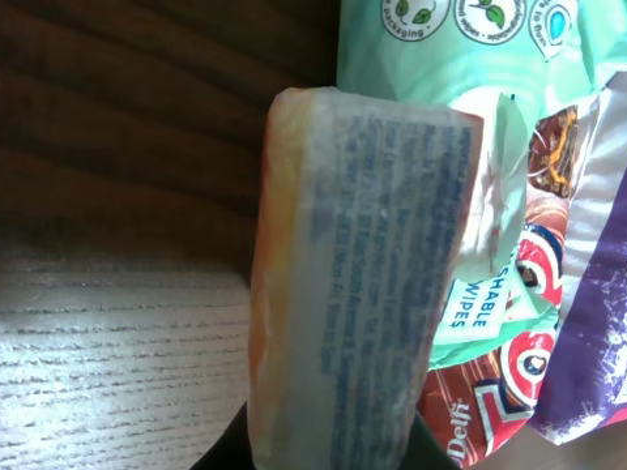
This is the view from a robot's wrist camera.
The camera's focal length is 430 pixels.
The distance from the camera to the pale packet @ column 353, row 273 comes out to 5 centimeters.
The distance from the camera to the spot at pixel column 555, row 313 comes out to 14 centimeters.
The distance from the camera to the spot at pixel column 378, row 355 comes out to 6 centimeters.
